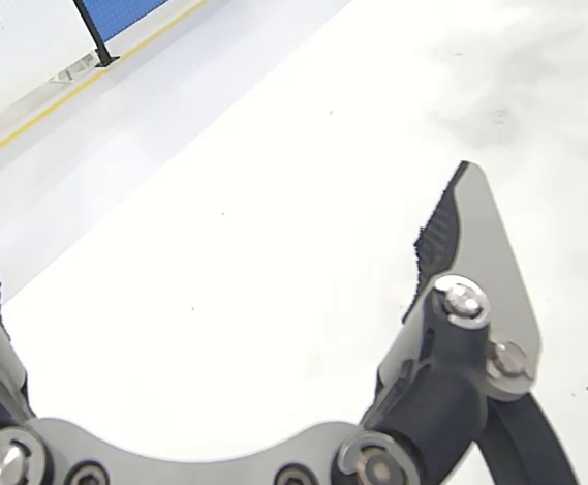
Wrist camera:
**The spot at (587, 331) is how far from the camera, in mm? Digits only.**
319

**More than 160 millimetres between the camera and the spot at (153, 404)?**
yes

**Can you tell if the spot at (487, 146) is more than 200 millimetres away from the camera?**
yes

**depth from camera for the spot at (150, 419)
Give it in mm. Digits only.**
342

